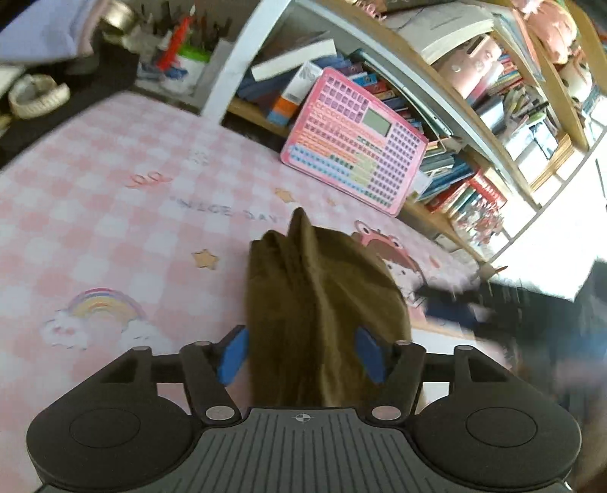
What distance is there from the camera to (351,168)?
548 millimetres

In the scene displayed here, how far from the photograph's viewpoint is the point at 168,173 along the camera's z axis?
30.7cm

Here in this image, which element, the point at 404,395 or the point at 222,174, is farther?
the point at 222,174

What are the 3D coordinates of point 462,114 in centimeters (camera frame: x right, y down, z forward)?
(39.7, -37.1, 56.3)

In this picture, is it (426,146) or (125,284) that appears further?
(426,146)

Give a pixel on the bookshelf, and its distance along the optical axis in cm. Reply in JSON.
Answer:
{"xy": [493, 95], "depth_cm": 46.6}

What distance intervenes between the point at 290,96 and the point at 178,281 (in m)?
0.418

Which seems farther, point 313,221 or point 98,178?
point 313,221

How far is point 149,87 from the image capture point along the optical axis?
0.440 m

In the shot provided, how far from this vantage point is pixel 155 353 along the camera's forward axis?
0.175 metres

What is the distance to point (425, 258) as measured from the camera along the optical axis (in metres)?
0.599

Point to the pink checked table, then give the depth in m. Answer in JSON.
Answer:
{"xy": [114, 212], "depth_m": 0.226}

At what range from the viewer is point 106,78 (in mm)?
299

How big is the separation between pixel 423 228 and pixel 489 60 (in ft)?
1.599

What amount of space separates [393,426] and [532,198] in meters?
0.964

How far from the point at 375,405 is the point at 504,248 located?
967mm

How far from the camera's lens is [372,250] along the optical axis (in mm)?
467

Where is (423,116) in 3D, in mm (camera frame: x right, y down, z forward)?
(258, -315, 515)

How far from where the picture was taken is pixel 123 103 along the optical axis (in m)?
0.353
